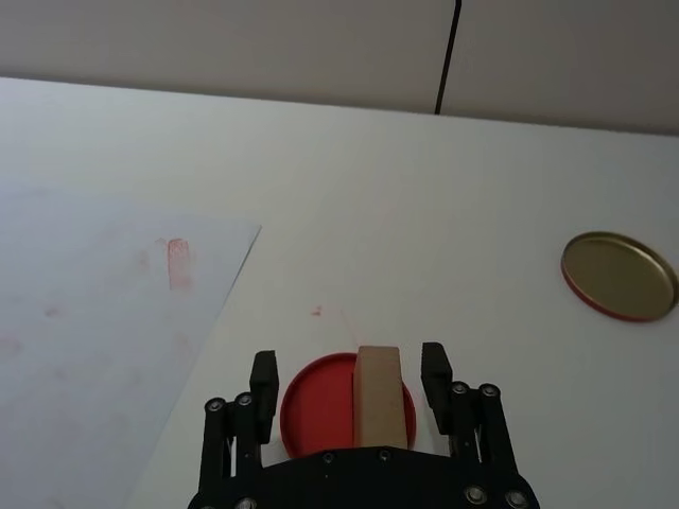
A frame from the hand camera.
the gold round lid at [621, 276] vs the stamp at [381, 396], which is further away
gold round lid
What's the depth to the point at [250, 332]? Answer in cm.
23.4
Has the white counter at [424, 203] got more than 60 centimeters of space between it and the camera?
No.
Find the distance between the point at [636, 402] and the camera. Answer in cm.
21.0
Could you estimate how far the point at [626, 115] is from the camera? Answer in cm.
34.6
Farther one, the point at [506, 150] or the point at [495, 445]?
point at [506, 150]
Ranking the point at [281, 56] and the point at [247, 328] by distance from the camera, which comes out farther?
point at [281, 56]
